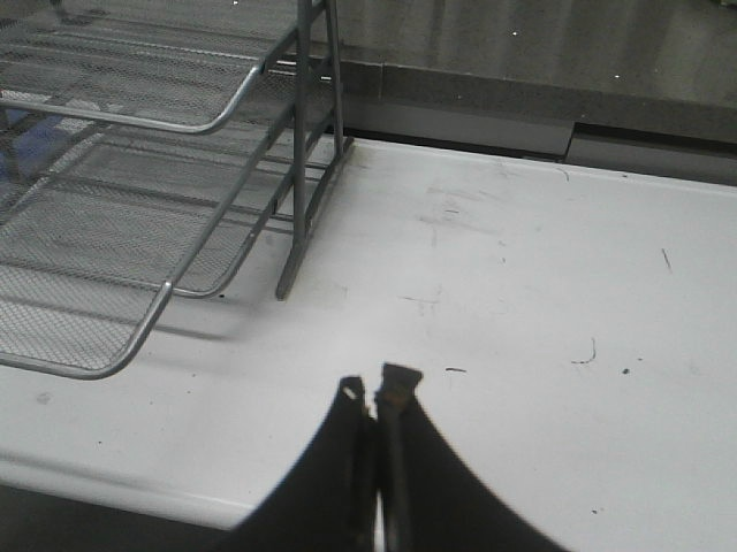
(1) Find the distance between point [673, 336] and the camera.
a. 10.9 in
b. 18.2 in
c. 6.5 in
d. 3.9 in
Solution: b.
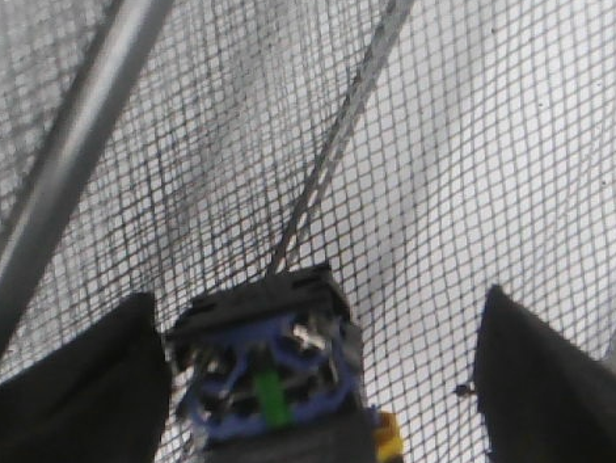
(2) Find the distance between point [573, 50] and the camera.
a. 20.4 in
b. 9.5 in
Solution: b.
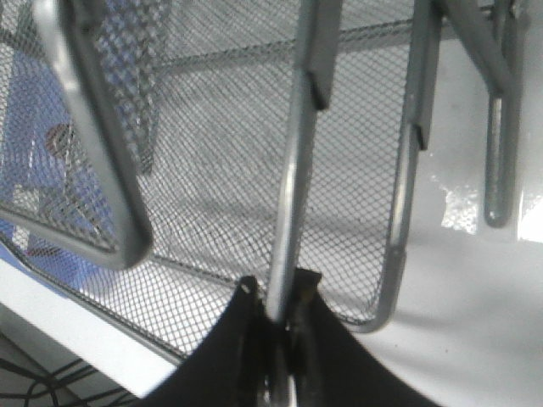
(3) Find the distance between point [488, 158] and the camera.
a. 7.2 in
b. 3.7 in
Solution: a.
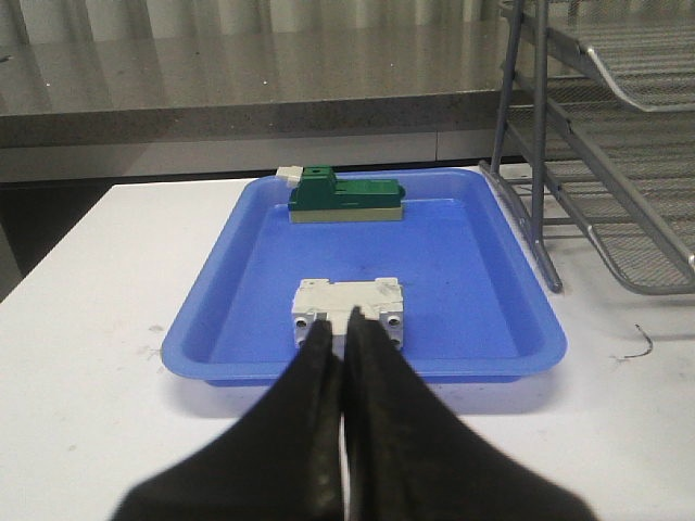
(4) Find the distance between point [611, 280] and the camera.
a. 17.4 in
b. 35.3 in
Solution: a.
